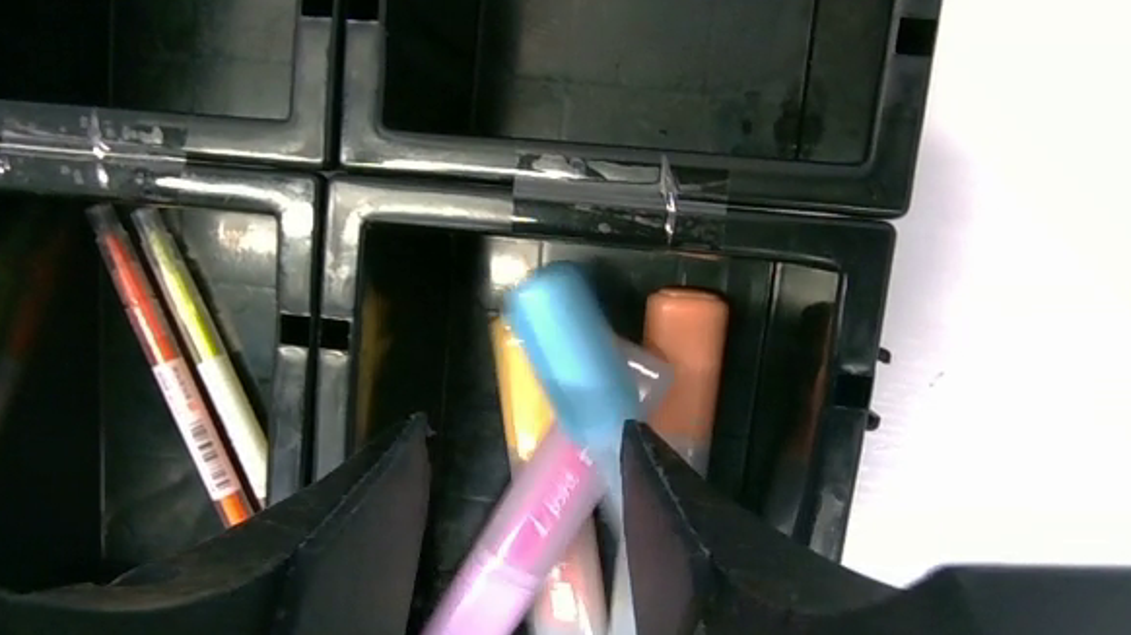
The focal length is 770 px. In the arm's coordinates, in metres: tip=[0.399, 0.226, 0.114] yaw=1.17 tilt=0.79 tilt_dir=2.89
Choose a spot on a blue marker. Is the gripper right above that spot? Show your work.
Blue marker: pixel (580, 379)
Going straight down, the gripper lands at: (559, 397)
Error right in the picture ≈ 0.006 m
Error up in the picture ≈ 0.005 m
Picture right, in the arm's axes = (cos(yaw), sin(yaw)) = (cos(1.17), sin(1.17)) = (0.390, 0.921)
Picture up, in the arm's axes = (-sin(yaw), cos(yaw)) = (-0.921, 0.390)
Move = error right * picture right + error up * picture up = 0.006 * (0.390, 0.921) + 0.005 * (-0.921, 0.390) = (-0.002, 0.007) m
Target = tip + move = (0.399, 0.226) + (-0.002, 0.007) = (0.397, 0.233) m
Length of the move = sqrt((-0.002)^2 + 0.007^2) = 0.007 m
Lined up (within 0.02 m)? 0.007 < 0.02, so yes
